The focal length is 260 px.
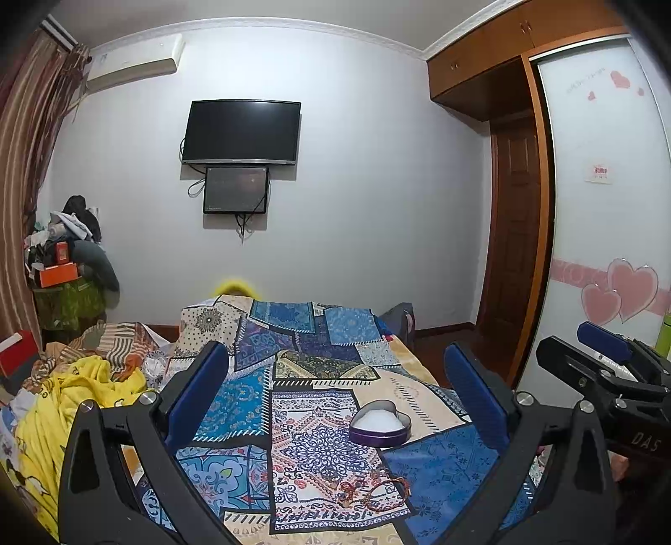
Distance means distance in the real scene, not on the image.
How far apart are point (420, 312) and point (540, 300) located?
112.8 cm

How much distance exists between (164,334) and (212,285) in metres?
0.671

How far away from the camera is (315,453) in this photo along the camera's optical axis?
1.060 ft

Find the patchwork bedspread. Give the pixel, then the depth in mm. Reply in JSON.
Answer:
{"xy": [310, 403], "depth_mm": 454}

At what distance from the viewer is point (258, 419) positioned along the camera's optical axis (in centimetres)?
37.2

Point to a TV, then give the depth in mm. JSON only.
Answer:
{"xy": [242, 132], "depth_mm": 1334}

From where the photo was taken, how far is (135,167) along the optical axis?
1.215 meters

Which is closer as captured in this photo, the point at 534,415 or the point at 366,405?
the point at 534,415

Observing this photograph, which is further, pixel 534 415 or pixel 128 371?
pixel 128 371

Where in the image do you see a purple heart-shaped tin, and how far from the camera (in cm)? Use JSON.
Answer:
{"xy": [381, 424], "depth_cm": 37.1}

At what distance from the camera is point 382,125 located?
1.643 metres

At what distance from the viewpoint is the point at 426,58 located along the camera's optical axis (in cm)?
159.8

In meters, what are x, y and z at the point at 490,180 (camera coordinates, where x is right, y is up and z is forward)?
(1.415, 0.824, 1.944)

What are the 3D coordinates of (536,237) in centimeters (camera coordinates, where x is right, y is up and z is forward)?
(152.6, 24.6, 151.3)

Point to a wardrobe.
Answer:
(604, 210)

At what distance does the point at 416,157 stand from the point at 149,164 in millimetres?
1898

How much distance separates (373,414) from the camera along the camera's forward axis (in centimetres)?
39.9

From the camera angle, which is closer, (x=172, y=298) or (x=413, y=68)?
(x=172, y=298)

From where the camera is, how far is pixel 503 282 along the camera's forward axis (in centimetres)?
185.2

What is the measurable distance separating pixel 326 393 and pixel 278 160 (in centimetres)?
136.1

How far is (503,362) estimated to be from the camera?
1.634m
